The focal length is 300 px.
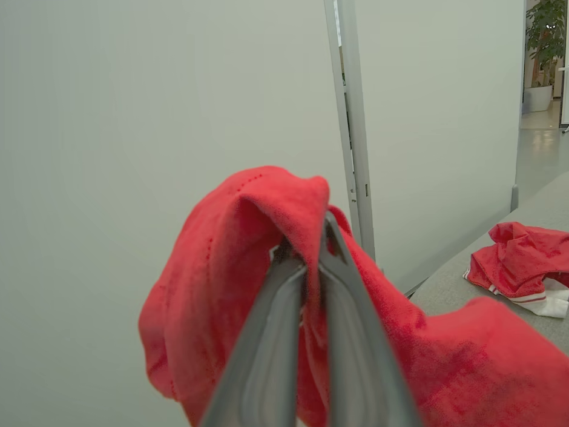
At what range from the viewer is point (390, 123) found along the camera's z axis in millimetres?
780

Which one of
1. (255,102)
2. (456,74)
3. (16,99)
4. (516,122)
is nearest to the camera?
(16,99)

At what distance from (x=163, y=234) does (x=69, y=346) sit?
0.785ft

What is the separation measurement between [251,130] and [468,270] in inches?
20.56

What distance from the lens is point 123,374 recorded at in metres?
0.550

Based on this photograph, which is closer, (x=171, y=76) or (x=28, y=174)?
(x=28, y=174)

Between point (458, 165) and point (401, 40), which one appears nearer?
point (401, 40)

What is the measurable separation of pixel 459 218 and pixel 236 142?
34.19 inches

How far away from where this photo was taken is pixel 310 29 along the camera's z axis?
0.626 metres

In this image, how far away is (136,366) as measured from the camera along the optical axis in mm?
559

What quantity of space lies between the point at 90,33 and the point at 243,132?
272mm

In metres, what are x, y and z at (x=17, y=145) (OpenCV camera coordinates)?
(-0.370, -0.094, 0.421)

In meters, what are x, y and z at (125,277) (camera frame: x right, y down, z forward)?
(-0.277, 0.111, 0.526)

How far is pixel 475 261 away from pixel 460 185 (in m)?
0.551

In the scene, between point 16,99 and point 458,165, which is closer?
point 16,99

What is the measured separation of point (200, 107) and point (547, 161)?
110.27 inches

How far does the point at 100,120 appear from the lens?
0.468m

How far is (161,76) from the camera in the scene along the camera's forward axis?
0.500 m

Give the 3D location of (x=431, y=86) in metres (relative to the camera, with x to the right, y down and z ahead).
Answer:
(0.423, -0.366, 0.840)

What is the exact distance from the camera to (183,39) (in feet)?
1.662

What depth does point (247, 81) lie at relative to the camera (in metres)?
0.577

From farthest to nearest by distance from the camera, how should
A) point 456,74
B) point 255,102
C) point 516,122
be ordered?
point 516,122 → point 456,74 → point 255,102

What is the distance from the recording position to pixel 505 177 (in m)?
1.176
